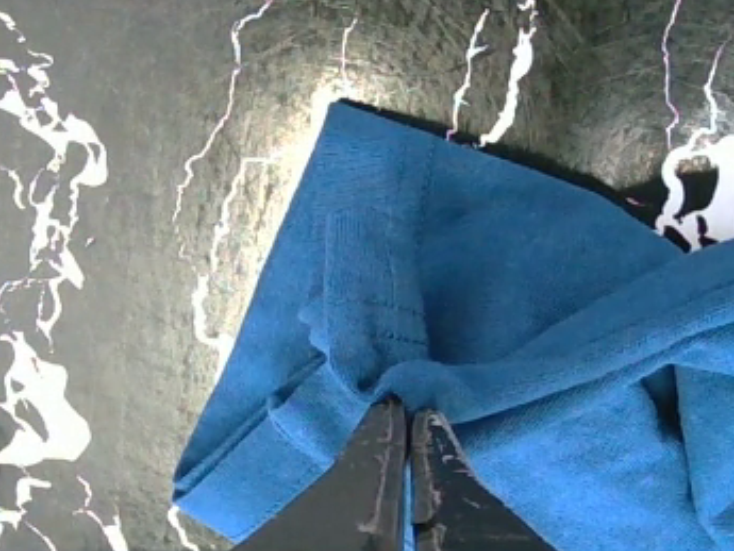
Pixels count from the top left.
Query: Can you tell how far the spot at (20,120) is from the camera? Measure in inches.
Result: The spot at (20,120) sits about 8.4 inches away.
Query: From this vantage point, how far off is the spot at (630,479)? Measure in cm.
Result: 18.8 centimeters from the camera.
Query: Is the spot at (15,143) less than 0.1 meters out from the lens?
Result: No
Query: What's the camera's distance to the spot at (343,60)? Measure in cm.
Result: Roughly 19.3 centimeters.
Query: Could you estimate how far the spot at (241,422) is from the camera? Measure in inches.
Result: Its depth is about 8.5 inches.
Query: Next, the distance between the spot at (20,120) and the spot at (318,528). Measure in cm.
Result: About 16.2 centimeters apart.
